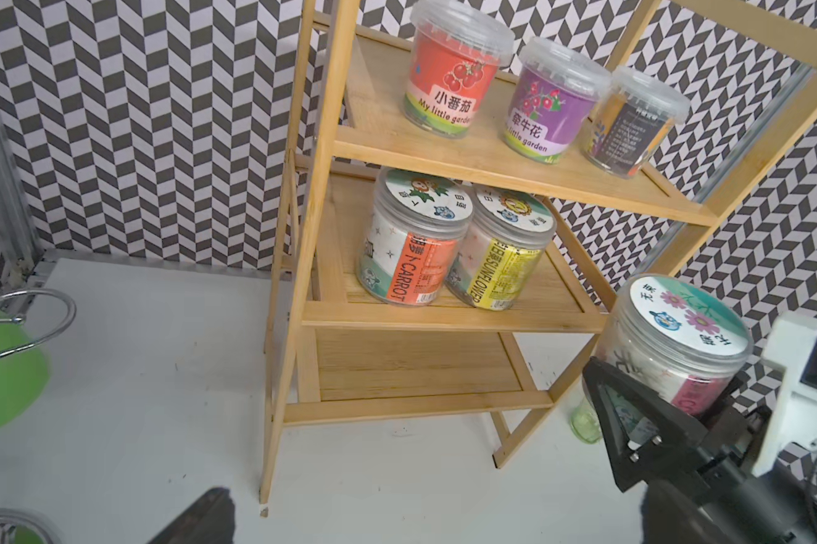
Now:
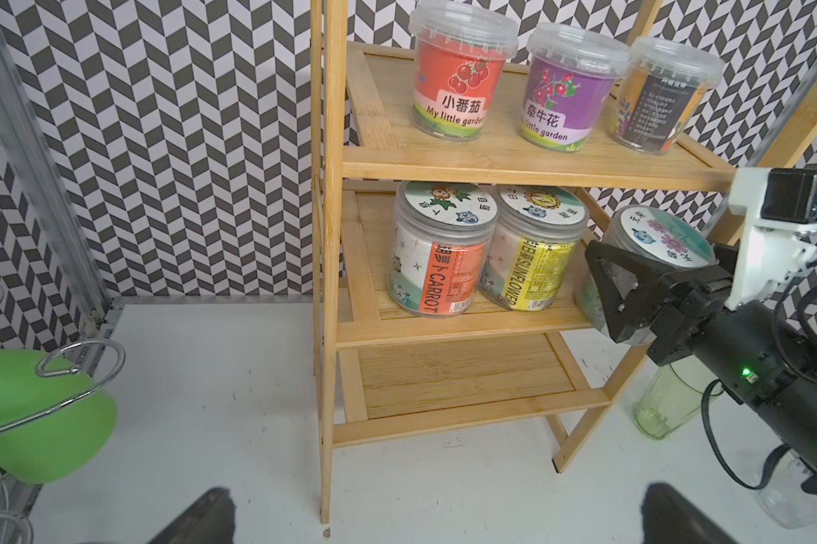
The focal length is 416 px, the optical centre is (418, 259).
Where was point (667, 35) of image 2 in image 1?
[639, 67]
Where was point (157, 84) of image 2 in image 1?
[126, 27]
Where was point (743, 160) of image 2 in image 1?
[690, 193]
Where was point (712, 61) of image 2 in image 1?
[680, 99]
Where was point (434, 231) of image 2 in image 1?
[411, 221]
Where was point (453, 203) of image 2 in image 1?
[431, 197]
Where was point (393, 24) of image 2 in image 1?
[384, 11]
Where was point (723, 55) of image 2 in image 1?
[685, 95]
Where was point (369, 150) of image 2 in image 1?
[359, 132]
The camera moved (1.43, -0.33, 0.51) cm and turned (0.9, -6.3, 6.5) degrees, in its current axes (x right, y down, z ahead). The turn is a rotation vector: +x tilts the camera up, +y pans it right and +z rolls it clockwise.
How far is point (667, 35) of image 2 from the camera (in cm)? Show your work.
Same point in image 1: (639, 67)
Lens distortion: small, but non-square pixels can throw off triangulation
Estimated depth: about 60.7 cm
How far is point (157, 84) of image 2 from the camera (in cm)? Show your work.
Same point in image 1: (126, 27)
Lens distortion: small, but non-square pixels can throw off triangulation
Estimated depth: about 52.3 cm
